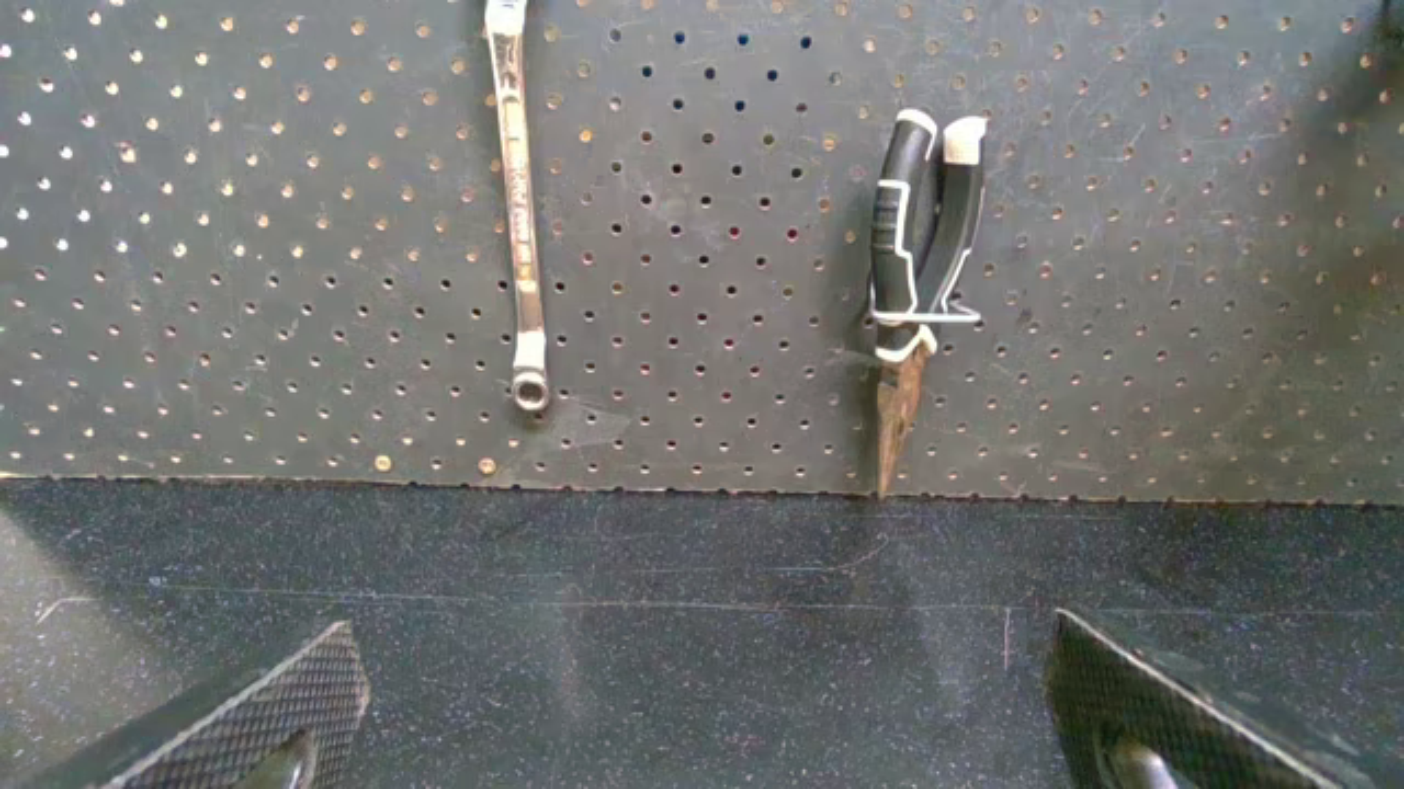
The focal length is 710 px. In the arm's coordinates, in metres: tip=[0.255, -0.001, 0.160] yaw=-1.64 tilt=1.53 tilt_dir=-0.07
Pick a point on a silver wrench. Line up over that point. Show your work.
Silver wrench: pixel (534, 358)
Where the gripper would land: below the picture
Offset right in the picture ≈ -0.080 m
Offset up in the picture ≈ 0.219 m
Picture right, in the arm's axes = (cos(yaw), sin(yaw)) = (cos(-1.64), sin(-1.64)) = (-0.069, -0.998)
Picture up, in the arm's axes = (-sin(yaw), cos(yaw)) = (0.998, -0.069)
Move = offset right × picture right + offset up × picture up = -0.080 × (-0.069, -0.998) + 0.219 × (0.998, -0.069) = (0.224, 0.065) m
Target = tip + move = (0.255, -0.001) + (0.224, 0.065) = (0.479, 0.064) m
Length of the move = √(0.224² + 0.065²) = 0.233 m
Already lined up (within 0.02 m)? 0.233 ≥ 0.02, so no
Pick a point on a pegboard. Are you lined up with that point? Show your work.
Pegboard: pixel (255, 318)
Where the gripper would land: below the picture
Offset right in the picture ≈ -0.213 m
Offset up in the picture ≈ 0.225 m
Picture right, in the arm's axes = (cos(yaw), sin(yaw)) = (cos(-1.64), sin(-1.64)) = (-0.069, -0.998)
Picture up, in the arm's axes = (-sin(yaw), cos(yaw)) = (0.998, -0.069)
Move = offset right × picture right + offset up × picture up = -0.213 × (-0.069, -0.998) + 0.225 × (0.998, -0.069) = (0.239, 0.197) m
Target = tip + move = (0.255, -0.001) + (0.239, 0.197) = (0.494, 0.196) m
Length of the move = √(0.239² + 0.197²) = 0.310 m
Lined up (within 0.02 m)? 0.310 ≥ 0.02, so no
